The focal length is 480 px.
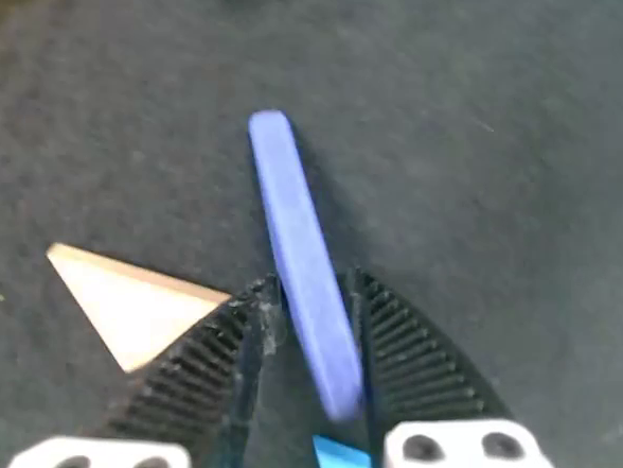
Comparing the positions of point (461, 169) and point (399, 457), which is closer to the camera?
point (399, 457)

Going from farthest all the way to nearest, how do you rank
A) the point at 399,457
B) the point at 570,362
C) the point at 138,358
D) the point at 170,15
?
the point at 570,362 → the point at 138,358 → the point at 170,15 → the point at 399,457

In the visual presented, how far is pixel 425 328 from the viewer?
0.11 meters

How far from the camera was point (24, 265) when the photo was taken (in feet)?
0.39

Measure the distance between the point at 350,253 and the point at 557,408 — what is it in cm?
10.4

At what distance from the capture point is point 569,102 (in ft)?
0.43

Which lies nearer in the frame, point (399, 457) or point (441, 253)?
point (399, 457)

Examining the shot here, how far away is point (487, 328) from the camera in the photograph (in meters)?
0.16

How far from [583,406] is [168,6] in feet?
0.61

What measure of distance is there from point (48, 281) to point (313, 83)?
8.3 centimetres

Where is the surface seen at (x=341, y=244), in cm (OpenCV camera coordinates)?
(0.8, 0.3, 13.3)

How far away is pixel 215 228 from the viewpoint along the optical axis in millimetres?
125

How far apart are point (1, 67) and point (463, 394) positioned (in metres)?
0.12

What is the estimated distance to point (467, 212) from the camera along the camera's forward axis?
14.0 centimetres

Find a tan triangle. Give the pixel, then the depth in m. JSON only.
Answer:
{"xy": [135, 304], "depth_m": 0.123}

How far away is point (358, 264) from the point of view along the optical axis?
5.44 inches

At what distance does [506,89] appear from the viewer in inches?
5.00

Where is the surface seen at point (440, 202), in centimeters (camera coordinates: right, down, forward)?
(3.7, -0.9, 13.7)
